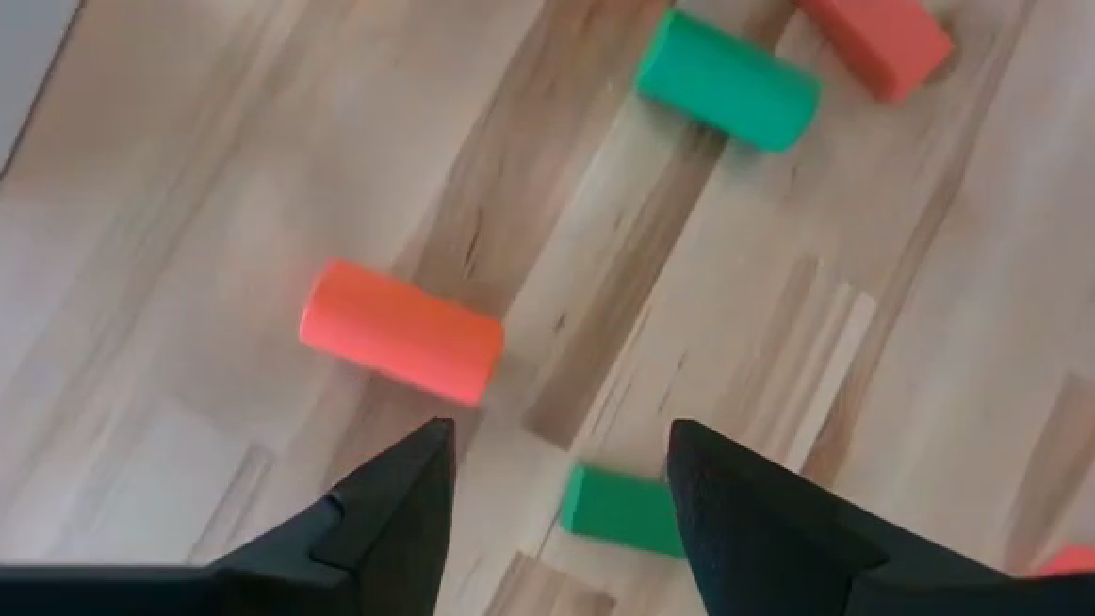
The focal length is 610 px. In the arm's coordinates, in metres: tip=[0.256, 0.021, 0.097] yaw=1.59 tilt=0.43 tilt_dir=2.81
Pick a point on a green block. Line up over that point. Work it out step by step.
Green block: pixel (624, 509)
Where the gripper would land: (498, 413)
Gap right in the picture ≈ 0.043 m
Gap up in the picture ≈ -0.033 m
Picture right, in the arm's axes = (cos(yaw), sin(yaw)) = (cos(1.59), sin(1.59)) = (-0.019, 1.000)
Picture up, in the arm's axes = (-sin(yaw), cos(yaw)) = (-1.000, -0.019)
Move = gap right * picture right + gap up * picture up = 0.043 * (-0.019, 1.000) + (-0.033) * (-1.000, -0.019) = (0.032, 0.044) m
New position = tip + move = (0.256, 0.021) + (0.032, 0.044) = (0.288, 0.065) m
Length of the move = sqrt(0.032^2 + 0.044^2) = 0.054 m
Lined up before the move (within 0.02 m)? 0.054 >= 0.02, so no
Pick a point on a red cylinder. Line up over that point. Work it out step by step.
Red cylinder: pixel (402, 334)
Where the gripper would land: (498, 413)
Gap right in the picture ≈ -0.033 m
Gap up in the picture ≈ 0.028 m
Picture right, in the arm's axes = (cos(yaw), sin(yaw)) = (cos(1.59), sin(1.59)) = (-0.019, 1.000)
Picture up, in the arm's axes = (-sin(yaw), cos(yaw)) = (-1.000, -0.019)
Move = gap right * picture right + gap up * picture up = -0.033 * (-0.019, 1.000) + 0.028 * (-1.000, -0.019) = (-0.027, -0.034) m
New position = tip + move = (0.256, 0.021) + (-0.027, -0.034) = (0.229, -0.013) m
Length of the move = sqrt((-0.027)^2 + (-0.034)^2) = 0.043 m
Lined up before the move (within 0.02 m)? 0.043 >= 0.02, so no
